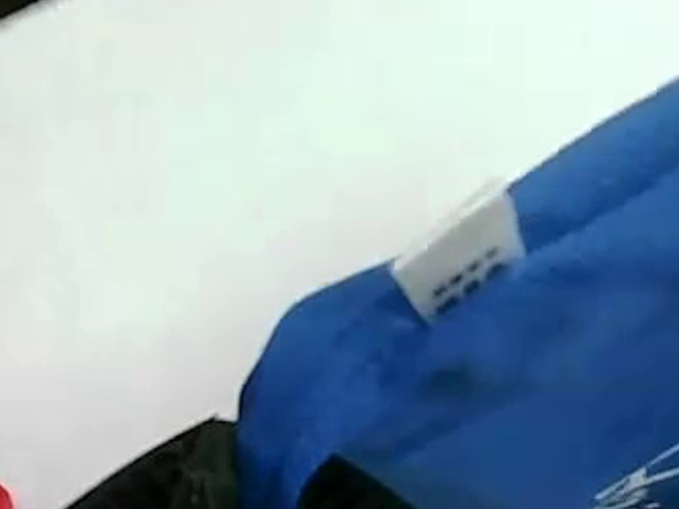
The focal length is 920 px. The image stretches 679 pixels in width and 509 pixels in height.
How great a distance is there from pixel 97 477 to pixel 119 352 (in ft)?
0.20

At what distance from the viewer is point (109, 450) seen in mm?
405

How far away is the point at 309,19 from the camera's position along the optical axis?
48.9cm

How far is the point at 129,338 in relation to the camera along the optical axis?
1.408 ft

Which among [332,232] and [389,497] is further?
[332,232]

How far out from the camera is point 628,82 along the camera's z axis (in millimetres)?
424

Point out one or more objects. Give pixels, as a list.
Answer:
- small white label (461, 258)

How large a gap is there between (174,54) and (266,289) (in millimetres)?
158

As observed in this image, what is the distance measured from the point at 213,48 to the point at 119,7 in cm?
7.4

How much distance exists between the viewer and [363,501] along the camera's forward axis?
0.373ft

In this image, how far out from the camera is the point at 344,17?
0.48m

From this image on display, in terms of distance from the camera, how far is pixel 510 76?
0.44 meters

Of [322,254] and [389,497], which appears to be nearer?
[389,497]

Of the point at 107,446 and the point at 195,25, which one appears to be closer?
the point at 107,446

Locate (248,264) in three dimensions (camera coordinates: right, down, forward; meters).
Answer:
(-0.043, 0.005, 0.432)

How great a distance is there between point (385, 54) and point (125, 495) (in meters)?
0.38

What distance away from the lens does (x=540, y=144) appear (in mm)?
421

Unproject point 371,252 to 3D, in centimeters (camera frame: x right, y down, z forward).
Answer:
(1.4, -0.1, 41.8)
